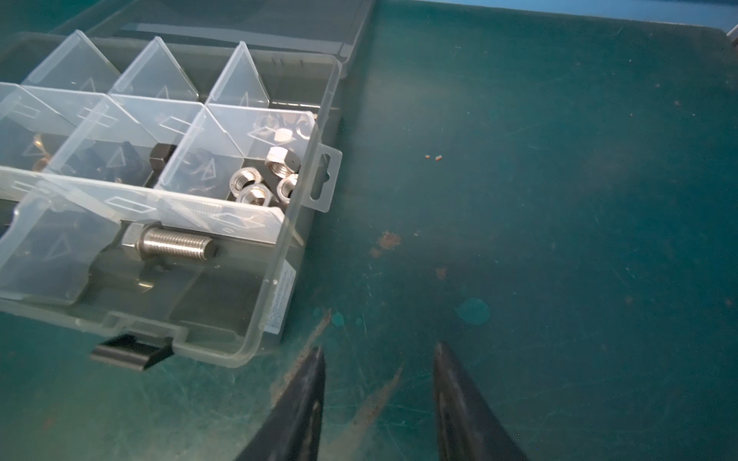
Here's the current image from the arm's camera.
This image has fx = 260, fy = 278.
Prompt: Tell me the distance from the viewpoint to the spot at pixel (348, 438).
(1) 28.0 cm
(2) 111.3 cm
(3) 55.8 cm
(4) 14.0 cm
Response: (4) 14.0 cm

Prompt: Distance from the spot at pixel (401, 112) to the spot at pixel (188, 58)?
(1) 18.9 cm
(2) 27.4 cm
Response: (1) 18.9 cm

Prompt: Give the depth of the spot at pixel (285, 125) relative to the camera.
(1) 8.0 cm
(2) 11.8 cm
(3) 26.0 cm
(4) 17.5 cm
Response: (4) 17.5 cm

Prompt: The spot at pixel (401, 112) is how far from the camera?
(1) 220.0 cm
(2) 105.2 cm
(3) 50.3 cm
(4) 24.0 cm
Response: (4) 24.0 cm

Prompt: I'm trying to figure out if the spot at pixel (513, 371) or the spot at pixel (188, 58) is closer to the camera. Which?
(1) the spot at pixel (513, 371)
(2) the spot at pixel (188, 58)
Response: (1) the spot at pixel (513, 371)

